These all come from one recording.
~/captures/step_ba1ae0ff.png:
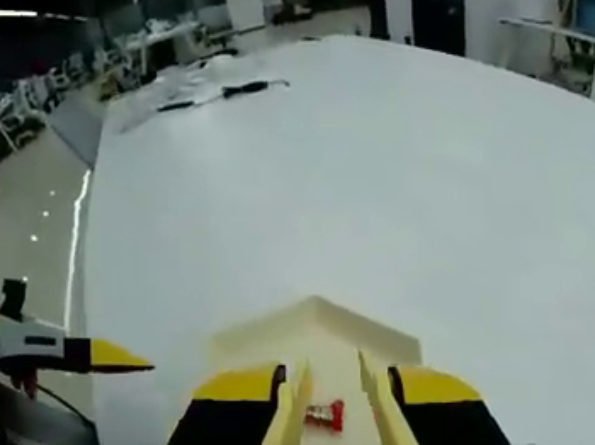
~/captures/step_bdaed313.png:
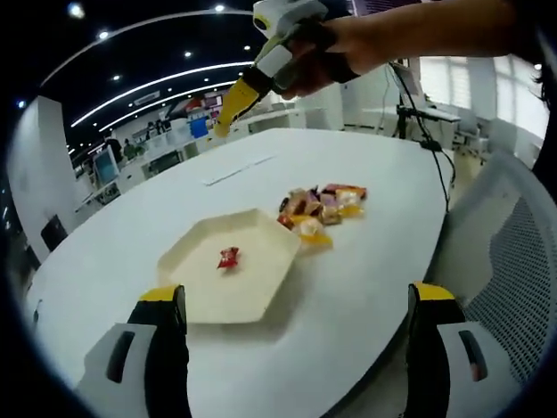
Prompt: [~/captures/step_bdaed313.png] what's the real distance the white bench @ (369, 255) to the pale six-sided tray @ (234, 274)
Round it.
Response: It comes to 18 cm.

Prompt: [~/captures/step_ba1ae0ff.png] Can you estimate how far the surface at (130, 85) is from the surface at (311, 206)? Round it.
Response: Best guess: 545 cm.

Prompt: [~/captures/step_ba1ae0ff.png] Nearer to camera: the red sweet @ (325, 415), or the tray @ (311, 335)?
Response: The red sweet, I think.

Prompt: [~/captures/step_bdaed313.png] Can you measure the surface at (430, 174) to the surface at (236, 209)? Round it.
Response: Roughly 50 cm.

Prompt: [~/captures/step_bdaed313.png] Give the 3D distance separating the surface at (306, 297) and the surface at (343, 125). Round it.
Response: ~490 cm

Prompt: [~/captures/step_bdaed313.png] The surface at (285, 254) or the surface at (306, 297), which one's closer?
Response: Looks like the surface at (306, 297).

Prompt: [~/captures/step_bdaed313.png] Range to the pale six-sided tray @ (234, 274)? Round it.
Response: Looks like 24 cm.

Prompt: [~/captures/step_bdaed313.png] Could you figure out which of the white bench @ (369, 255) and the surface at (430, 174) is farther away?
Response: The surface at (430, 174) is further away.

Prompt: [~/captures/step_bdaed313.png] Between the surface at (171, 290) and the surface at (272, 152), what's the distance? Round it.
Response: It's about 71 cm.

